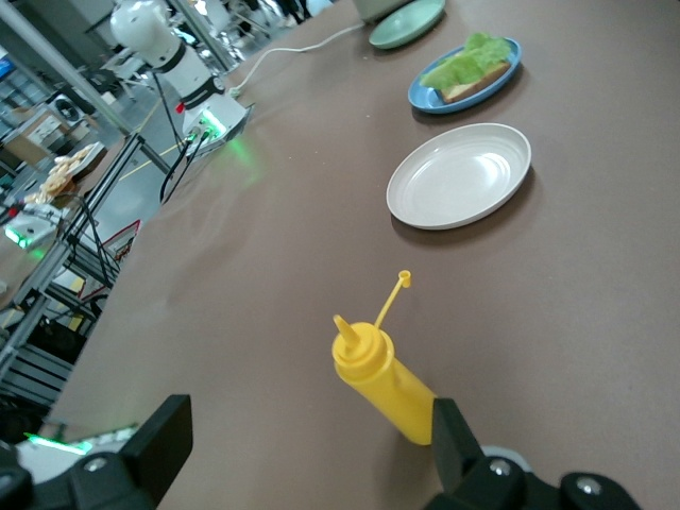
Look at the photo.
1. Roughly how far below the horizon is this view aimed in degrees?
38
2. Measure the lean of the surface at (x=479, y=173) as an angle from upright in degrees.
89
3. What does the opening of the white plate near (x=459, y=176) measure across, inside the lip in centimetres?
19
